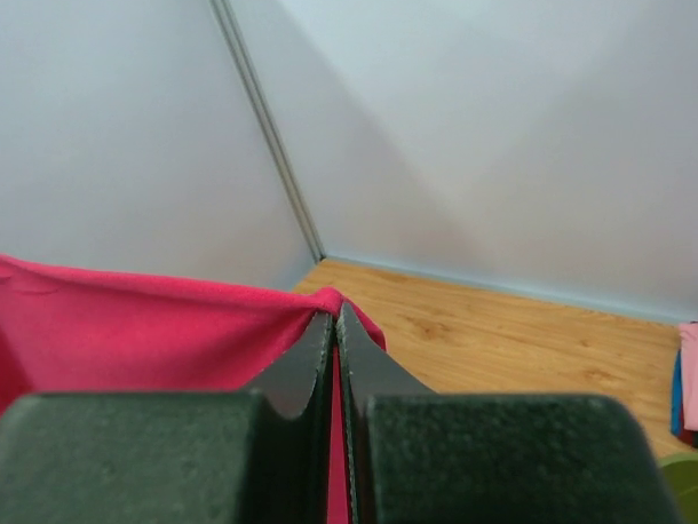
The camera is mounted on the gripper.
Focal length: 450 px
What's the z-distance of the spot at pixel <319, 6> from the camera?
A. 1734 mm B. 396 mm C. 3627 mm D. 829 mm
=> D
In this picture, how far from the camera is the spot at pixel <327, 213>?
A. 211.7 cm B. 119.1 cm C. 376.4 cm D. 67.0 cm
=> B
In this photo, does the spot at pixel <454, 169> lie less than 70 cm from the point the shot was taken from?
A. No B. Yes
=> A
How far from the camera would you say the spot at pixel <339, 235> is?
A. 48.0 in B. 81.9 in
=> A
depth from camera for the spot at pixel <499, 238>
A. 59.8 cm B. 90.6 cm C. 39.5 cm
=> B
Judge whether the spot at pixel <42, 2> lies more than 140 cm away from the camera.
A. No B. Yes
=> A
